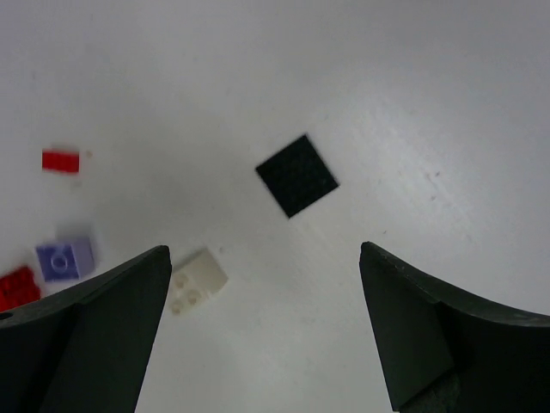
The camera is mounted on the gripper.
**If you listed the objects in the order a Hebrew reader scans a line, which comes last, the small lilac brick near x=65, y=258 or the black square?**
The small lilac brick

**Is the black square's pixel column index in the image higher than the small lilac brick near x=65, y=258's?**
Yes

